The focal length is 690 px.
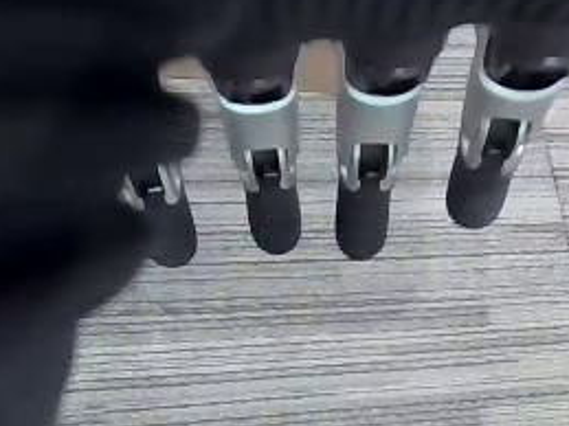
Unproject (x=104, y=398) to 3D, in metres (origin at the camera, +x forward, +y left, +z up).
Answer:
(0.524, 0.143, -0.146)

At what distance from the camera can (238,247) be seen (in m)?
0.616

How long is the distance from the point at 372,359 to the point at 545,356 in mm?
164

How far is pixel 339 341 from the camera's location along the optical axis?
0.592 metres

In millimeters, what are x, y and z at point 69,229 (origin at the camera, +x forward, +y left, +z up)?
(65, 20, -2)

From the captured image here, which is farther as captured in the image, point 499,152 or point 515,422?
point 515,422

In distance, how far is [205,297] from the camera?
586mm

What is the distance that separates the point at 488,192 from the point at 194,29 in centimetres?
14.3

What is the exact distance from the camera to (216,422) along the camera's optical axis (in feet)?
1.763

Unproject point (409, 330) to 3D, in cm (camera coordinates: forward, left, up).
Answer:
(60.9, -11.2, -10.5)

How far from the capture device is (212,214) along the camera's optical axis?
0.625 metres

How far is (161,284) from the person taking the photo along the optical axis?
583 mm

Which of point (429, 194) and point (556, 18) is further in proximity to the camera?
point (429, 194)

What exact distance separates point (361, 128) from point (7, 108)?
0.439ft

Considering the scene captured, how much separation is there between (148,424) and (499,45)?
1.598 feet

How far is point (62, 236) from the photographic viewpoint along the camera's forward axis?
0.212ft

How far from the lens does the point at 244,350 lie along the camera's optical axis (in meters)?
0.572

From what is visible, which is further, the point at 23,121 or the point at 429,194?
the point at 429,194

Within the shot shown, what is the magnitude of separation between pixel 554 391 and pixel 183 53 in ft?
2.020

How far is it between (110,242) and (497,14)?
5.3 cm

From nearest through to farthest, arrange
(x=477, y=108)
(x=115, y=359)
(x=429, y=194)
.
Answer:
1. (x=477, y=108)
2. (x=115, y=359)
3. (x=429, y=194)

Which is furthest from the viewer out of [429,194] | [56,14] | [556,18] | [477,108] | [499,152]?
[429,194]

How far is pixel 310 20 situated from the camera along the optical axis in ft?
0.271
